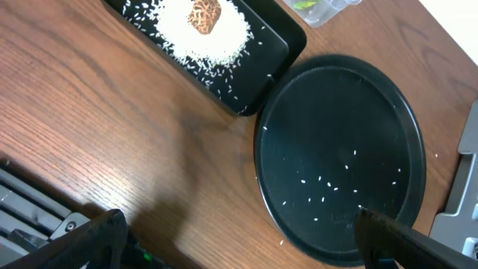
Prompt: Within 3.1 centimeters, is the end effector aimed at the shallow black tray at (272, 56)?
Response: nope

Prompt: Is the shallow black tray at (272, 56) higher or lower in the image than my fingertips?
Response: higher

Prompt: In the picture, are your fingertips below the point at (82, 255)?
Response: nope

